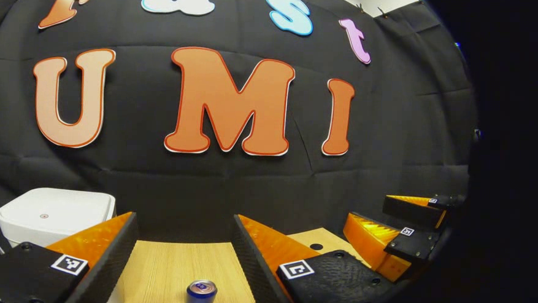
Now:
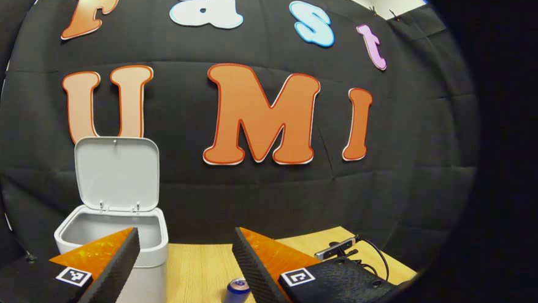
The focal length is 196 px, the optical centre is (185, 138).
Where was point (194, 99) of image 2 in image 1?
[157, 83]
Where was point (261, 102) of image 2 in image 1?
[228, 86]
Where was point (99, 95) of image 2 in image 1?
[65, 80]
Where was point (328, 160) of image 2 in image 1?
[306, 154]
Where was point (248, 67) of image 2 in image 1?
[215, 51]
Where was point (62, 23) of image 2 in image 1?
[42, 13]
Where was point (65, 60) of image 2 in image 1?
[39, 48]
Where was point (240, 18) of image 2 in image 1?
[211, 6]
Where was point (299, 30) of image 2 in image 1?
[274, 18]
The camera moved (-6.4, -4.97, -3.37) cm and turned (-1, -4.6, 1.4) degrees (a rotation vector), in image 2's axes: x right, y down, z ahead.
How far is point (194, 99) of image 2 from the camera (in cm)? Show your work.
Same point in image 1: (157, 83)
Lens distortion: too large to triangulate
Depth ≈ 52.6 cm
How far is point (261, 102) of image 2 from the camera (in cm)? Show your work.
Same point in image 1: (228, 86)
Lens distortion: too large to triangulate
Depth ≈ 50.5 cm
